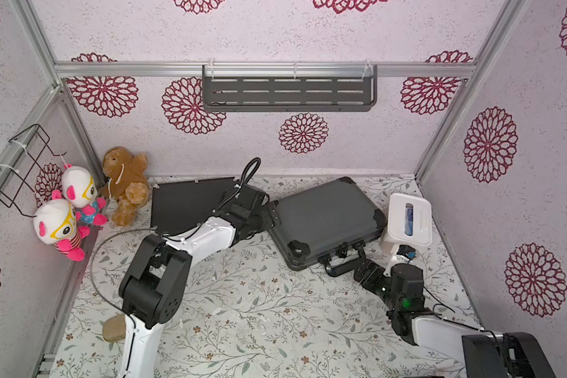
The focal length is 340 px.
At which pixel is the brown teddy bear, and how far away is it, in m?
(127, 187), 1.002 m
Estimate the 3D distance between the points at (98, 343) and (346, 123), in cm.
98.7
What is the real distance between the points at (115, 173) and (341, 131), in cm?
77.9
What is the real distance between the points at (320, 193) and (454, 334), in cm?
58.4
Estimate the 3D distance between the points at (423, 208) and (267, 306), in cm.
57.5
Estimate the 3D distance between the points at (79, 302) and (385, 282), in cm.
81.5
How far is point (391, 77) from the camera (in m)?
0.988
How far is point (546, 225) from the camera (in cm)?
76.8
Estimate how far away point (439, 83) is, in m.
1.005
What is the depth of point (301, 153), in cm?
122.0
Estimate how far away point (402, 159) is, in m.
1.241
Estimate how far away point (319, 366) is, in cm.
82.8
